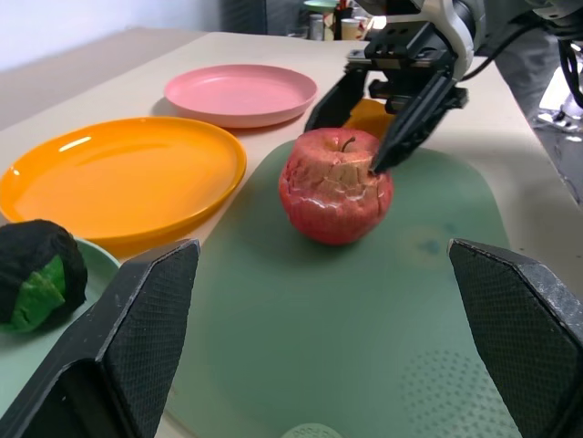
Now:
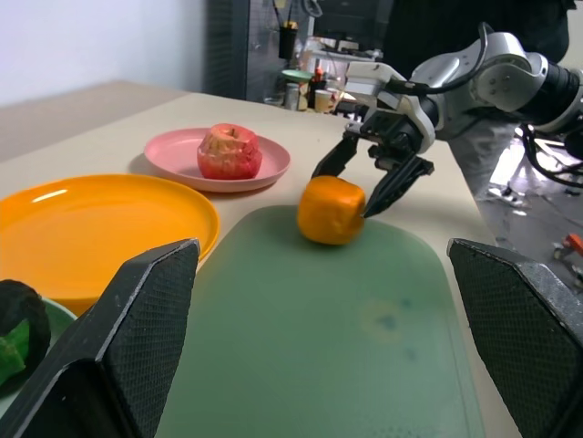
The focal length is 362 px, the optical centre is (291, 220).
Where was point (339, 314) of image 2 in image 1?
[379, 241]
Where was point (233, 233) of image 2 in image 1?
[262, 167]
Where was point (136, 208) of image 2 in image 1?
[161, 150]
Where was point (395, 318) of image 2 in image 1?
[441, 243]
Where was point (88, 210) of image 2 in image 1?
[115, 155]
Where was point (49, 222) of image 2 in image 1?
[78, 169]
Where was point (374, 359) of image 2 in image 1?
[419, 284]
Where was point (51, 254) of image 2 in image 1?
[82, 198]
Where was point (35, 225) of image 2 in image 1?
[65, 173]
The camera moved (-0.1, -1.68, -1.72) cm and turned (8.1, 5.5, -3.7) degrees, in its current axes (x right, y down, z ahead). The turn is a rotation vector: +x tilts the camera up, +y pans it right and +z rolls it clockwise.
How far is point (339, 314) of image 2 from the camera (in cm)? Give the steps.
In image 1: (379, 241)
Lens distortion: small
Corrected for the turn = (379, 241) rotated by (-8.1, -5.5, 3.7) degrees = (341, 297)
Parallax in y = 297 - 314 = -17 px
Pixels from centre = 297 - 220 = 77 px
Depth = (focal length · move down - pixels from centre · move ahead) / parallax = (362 · (-1.68) - 77 · (-1.72)) / (-17) = (-608.16 - (-132.44)) / (-17) = -475.72 / (-17) = 28.0 cm
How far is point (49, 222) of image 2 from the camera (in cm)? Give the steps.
In image 1: (78, 169)
Lens distortion: small
Corrected for the turn = (78, 169) rotated by (-8.1, -5.5, 3.7) degrees = (34, 203)
Parallax in y = 203 - 222 = -19 px
Pixels from centre = 203 - 220 = -17 px
Depth = (focal length · move down - pixels from centre · move ahead) / parallax = (362 · (-1.68) - (-17) · (-1.72)) / (-19) = (-608.16 - 29.24) / (-19) = -637.4 / (-19) = 33.5 cm
